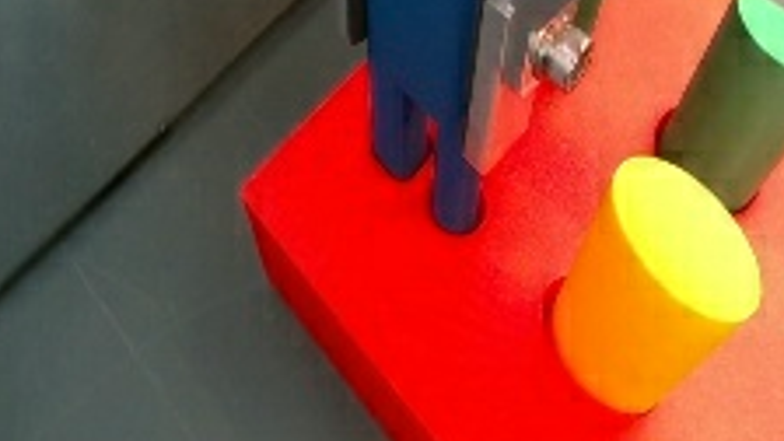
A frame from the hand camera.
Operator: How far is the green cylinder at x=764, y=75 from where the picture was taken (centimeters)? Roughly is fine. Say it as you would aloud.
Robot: Fifteen centimetres.
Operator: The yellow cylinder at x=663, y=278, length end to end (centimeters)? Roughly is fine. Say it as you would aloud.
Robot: Five centimetres.
